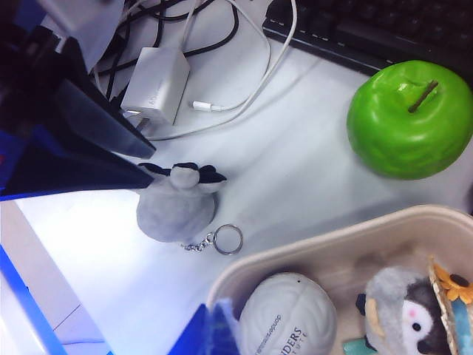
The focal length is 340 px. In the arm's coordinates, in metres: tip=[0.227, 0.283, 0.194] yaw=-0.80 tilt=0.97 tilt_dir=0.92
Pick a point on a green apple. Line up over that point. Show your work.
Green apple: at (409, 122)
Where the gripper would land: (270, 316)
Offset right in the picture ≈ 0.092 m
Offset up in the picture ≈ 0.114 m
Picture right, in the arm's axes = (cos(yaw), sin(yaw)) = (cos(-0.80), sin(-0.80)) = (0.697, -0.717)
Picture up, in the arm's axes = (-sin(yaw), cos(yaw)) = (0.717, 0.697)
Move = offset right × picture right + offset up × picture up = 0.092 × (0.697, -0.717) + 0.114 × (0.717, 0.697) = (0.146, 0.013) m
Target = tip + move = (0.227, 0.283) + (0.146, 0.013) = (0.373, 0.296) m
Length of the move = √(0.146² + 0.013²) = 0.147 m
Lined up already (within 0.02 m)? 0.147 ≥ 0.02, so no
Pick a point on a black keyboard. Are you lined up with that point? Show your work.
Black keyboard: at (365, 36)
Where the gripper would land: (270, 316)
Offset right in the picture ≈ 0.081 m
Offset up in the picture ≈ 0.214 m
Picture right, in the arm's axes = (cos(yaw), sin(yaw)) = (cos(-0.80), sin(-0.80)) = (0.697, -0.717)
Picture up, in the arm's axes = (-sin(yaw), cos(yaw)) = (0.717, 0.697)
Move = offset right × picture right + offset up × picture up = 0.081 × (0.697, -0.717) + 0.214 × (0.717, 0.697) = (0.210, 0.091) m
Target = tip + move = (0.227, 0.283) + (0.210, 0.091) = (0.437, 0.374) m
Length of the move = √(0.210² + 0.091²) = 0.229 m
Lined up (within 0.02 m)? 0.229 ≥ 0.02, so no
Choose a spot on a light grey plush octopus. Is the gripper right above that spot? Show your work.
Light grey plush octopus: at (176, 206)
Where the gripper would land: (270, 316)
Offset right in the picture ≈ -0.066 m
Offset up in the picture ≈ 0.071 m
Picture right, in the arm's axes = (cos(yaw), sin(yaw)) = (cos(-0.80), sin(-0.80)) = (0.697, -0.717)
Picture up, in the arm's axes = (-sin(yaw), cos(yaw)) = (0.717, 0.697)
Move = offset right × picture right + offset up × picture up = -0.066 × (0.697, -0.717) + 0.071 × (0.717, 0.697) = (0.005, 0.097) m
Target = tip + move = (0.227, 0.283) + (0.005, 0.097) = (0.232, 0.380) m
Length of the move = √(0.005² + 0.097²) = 0.097 m
Lined up (within 0.02 m)? 0.097 ≥ 0.02, so no
